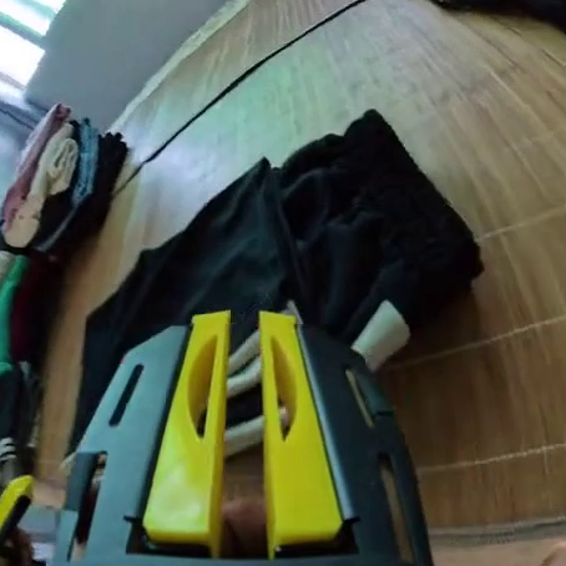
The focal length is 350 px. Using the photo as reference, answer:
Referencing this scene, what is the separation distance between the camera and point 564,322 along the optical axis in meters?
0.203

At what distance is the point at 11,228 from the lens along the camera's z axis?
3.288 ft

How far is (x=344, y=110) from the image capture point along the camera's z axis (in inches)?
18.62

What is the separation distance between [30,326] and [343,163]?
1.233 m

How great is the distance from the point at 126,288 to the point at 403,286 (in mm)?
547

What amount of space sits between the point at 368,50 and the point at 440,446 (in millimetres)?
580

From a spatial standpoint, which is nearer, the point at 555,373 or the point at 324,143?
the point at 555,373

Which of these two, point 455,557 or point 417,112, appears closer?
point 455,557

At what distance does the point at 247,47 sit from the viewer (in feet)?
2.869

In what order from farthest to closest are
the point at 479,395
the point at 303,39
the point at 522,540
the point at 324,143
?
the point at 303,39 > the point at 324,143 > the point at 479,395 > the point at 522,540

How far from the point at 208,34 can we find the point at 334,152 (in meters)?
1.467

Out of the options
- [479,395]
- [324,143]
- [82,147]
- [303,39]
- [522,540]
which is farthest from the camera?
[82,147]

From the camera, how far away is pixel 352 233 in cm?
27.6

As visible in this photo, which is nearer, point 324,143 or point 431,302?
point 431,302

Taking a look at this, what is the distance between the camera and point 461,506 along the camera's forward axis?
0.620 ft

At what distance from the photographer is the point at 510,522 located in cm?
16.4

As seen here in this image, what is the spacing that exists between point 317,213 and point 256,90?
1.671ft

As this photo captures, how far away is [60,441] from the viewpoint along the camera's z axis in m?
0.664

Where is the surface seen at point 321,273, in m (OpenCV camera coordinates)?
(0.032, -0.009, 0.300)

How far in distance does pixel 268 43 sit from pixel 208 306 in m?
0.733

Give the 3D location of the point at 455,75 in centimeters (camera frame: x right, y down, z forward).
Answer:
(21.6, -26.2, 37.1)

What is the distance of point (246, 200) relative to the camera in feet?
1.550

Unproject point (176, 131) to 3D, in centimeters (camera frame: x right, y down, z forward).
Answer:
(-29.4, -44.0, 92.8)
